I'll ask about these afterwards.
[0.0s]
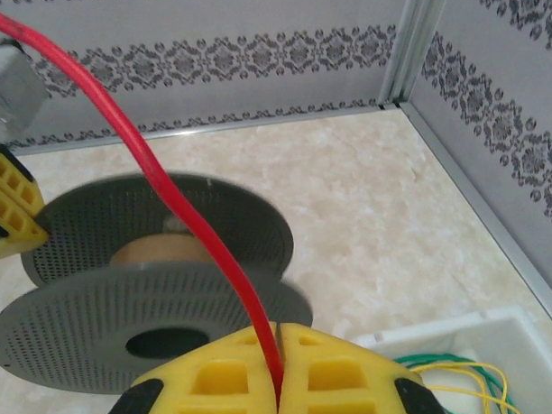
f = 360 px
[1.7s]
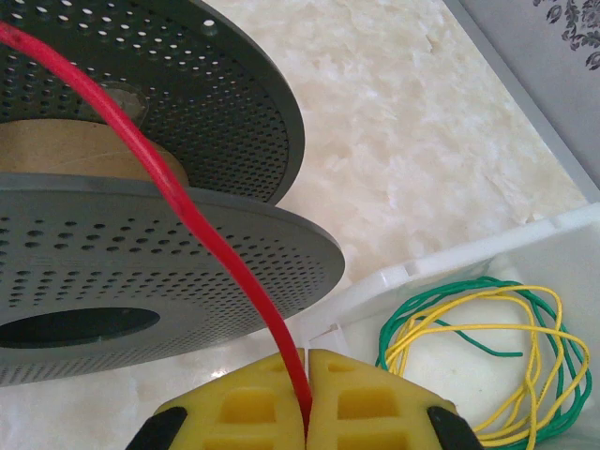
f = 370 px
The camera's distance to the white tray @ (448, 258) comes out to 19cm.
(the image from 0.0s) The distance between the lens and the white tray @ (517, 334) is 28cm.
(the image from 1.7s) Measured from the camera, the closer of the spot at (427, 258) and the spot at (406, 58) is the spot at (427, 258).
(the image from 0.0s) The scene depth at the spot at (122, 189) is 22cm.
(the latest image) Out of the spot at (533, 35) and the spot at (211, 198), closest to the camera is the spot at (211, 198).
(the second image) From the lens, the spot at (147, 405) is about 21cm away.
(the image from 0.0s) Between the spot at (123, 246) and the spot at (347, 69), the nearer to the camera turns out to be the spot at (123, 246).
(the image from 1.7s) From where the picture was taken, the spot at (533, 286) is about 24cm away.
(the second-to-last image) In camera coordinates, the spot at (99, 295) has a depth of 17cm.
